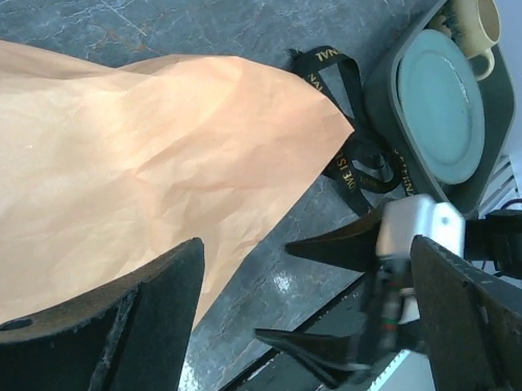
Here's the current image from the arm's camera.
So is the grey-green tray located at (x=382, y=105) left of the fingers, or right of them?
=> Right.
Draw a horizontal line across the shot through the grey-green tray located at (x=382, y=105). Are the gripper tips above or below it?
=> Below.
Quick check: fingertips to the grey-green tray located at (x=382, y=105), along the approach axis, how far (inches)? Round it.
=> 12 in.
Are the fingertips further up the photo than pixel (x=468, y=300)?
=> Yes.
